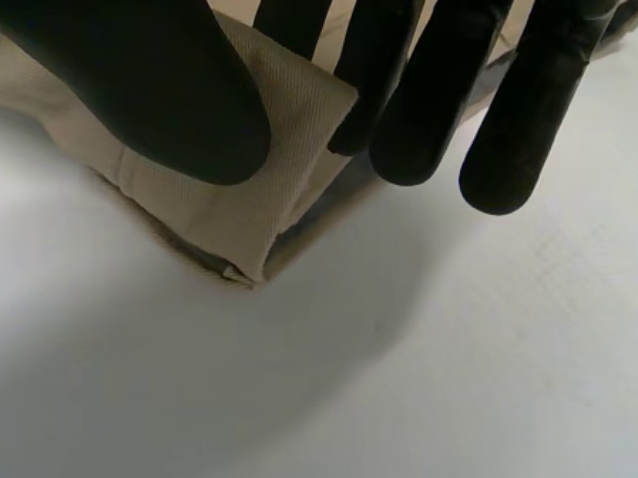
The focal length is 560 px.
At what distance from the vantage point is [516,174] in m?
0.110

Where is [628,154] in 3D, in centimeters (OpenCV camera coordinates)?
(15.1, -4.1, 26.8)

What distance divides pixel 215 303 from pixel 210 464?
39 mm

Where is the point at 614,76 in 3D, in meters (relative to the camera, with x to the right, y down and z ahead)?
(0.169, -0.093, 0.311)

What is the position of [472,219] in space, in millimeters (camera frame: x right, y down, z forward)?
(55, -7, 203)

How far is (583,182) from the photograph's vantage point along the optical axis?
24.0cm

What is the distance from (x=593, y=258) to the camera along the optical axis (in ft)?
0.708

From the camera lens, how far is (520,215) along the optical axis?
0.700 ft

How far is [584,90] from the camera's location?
0.939 ft

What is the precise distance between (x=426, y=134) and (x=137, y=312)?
0.083 m

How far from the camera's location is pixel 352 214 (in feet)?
0.602

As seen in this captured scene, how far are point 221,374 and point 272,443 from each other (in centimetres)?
2.0

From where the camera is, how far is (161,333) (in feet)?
0.464

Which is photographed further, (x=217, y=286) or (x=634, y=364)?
(x=634, y=364)

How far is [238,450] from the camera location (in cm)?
13.4

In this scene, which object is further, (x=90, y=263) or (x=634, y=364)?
(x=634, y=364)

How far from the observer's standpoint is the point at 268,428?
0.139 m

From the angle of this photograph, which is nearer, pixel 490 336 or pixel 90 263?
pixel 90 263

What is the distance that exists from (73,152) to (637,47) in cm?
35.3

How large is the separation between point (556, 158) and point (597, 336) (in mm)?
84
